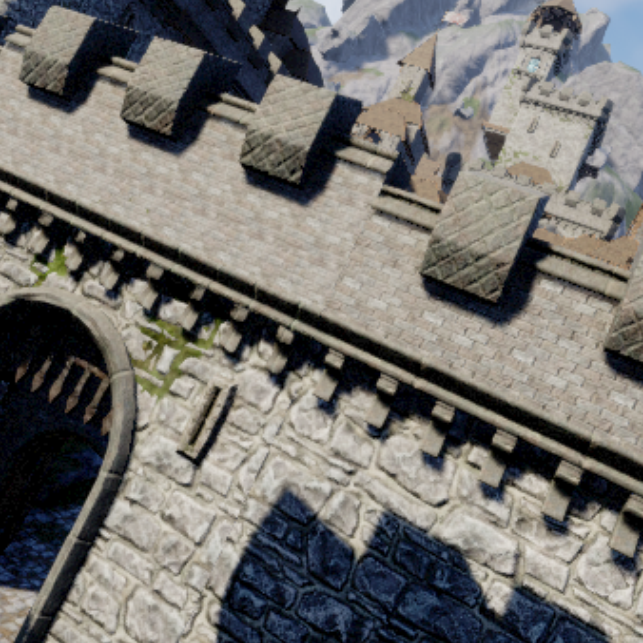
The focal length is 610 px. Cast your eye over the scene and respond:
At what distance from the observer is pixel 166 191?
38.9 ft

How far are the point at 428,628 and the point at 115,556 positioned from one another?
5.53 m

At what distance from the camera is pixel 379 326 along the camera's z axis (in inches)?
401

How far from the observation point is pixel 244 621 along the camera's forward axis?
10.6 metres

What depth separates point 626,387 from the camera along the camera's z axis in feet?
29.2

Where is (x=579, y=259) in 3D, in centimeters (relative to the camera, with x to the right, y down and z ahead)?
(409, -100, 939)

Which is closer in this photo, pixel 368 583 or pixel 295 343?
pixel 368 583

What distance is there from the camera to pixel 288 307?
10720mm

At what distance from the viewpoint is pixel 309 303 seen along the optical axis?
10.6m

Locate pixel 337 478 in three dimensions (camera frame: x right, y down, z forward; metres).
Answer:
(0.30, 2.54, 10.51)

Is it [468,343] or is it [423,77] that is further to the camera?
[423,77]

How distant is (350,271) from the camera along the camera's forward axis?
10.5m

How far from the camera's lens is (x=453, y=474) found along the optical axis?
32.6ft

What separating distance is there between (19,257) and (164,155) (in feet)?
13.2

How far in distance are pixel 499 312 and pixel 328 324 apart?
2849 mm

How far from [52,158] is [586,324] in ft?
36.1

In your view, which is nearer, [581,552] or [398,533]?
[581,552]

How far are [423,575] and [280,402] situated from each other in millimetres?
3557

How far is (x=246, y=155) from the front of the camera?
11072mm

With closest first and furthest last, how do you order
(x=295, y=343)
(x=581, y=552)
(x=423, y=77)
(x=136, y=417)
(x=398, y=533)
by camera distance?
(x=581, y=552) < (x=398, y=533) < (x=295, y=343) < (x=136, y=417) < (x=423, y=77)

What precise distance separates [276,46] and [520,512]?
44.0 meters

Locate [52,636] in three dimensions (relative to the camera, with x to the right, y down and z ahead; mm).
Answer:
(-4632, 5360, 11572)

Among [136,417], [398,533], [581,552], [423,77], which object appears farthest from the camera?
[423,77]
